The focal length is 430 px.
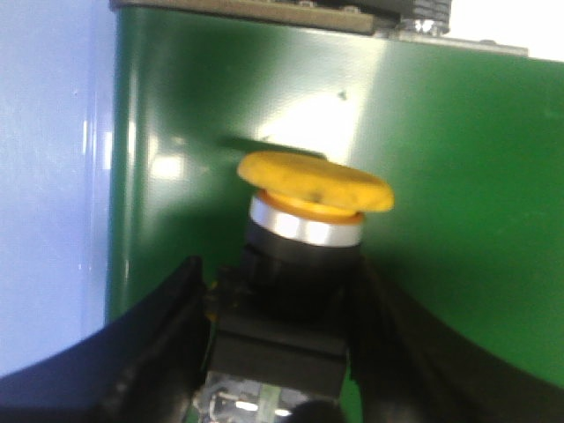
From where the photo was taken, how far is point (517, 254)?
0.512ft

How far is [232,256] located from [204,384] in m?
0.045

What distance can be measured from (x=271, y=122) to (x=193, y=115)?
0.082 feet

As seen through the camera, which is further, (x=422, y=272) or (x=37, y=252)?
(x=37, y=252)

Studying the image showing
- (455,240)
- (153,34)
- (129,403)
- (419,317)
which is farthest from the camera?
(455,240)

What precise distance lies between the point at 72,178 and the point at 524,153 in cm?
18.8

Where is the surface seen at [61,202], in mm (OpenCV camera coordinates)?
(-103, 5, 203)

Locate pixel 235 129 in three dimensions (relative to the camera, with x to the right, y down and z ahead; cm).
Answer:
(-1.5, -2.0, 14.0)

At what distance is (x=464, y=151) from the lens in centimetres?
14.8

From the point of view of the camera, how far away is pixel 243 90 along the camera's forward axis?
0.138 meters

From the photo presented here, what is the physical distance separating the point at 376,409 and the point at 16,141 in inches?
7.41

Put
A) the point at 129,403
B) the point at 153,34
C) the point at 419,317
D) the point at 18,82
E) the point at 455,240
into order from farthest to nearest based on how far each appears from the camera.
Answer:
the point at 18,82
the point at 455,240
the point at 153,34
the point at 419,317
the point at 129,403

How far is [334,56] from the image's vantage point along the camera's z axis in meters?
0.139

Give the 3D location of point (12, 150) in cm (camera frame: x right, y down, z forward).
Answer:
(-12.3, -1.9, 19.8)

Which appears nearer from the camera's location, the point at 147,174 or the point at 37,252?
the point at 147,174

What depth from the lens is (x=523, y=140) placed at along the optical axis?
149 mm

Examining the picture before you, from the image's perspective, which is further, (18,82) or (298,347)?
(18,82)

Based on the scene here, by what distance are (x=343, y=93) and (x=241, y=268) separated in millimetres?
66

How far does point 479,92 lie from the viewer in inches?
5.71

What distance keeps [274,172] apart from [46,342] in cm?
17.3

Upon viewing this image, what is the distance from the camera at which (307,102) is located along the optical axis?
0.140 m

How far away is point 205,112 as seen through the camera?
13.8 cm

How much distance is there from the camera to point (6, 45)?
0.628 ft
